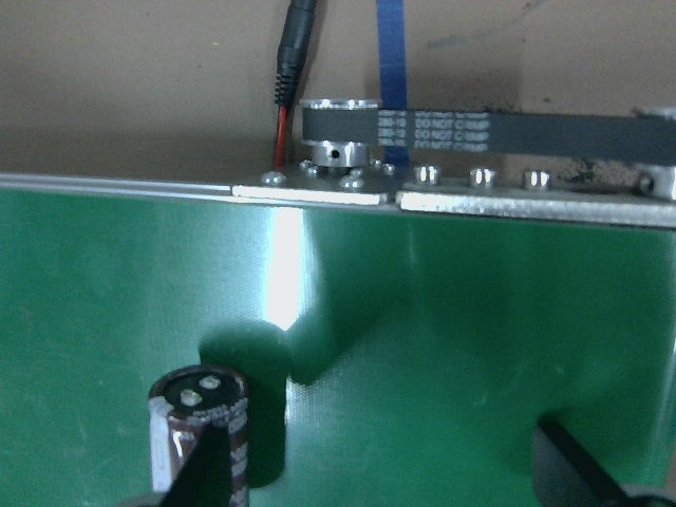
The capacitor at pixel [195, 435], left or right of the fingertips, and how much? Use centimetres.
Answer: Just about 5.3 cm to the left.
